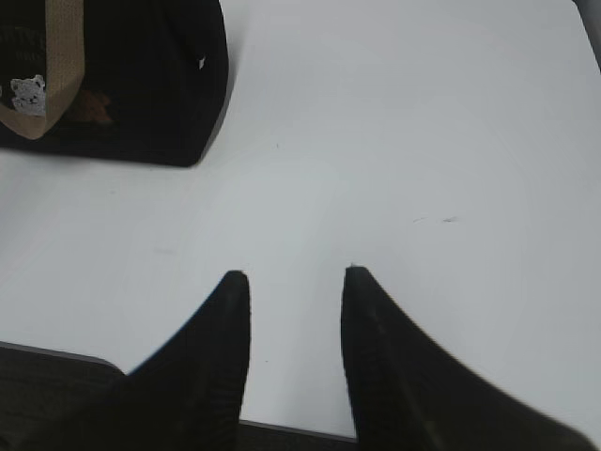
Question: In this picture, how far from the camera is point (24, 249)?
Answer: 38.5 cm

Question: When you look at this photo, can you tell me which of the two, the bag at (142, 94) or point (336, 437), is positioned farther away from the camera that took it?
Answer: The bag at (142, 94)

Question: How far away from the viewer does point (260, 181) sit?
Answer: 42.3 cm

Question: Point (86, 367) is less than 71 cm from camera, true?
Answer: Yep

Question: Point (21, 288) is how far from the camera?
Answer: 36.6 cm

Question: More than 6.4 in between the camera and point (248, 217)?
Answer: Yep

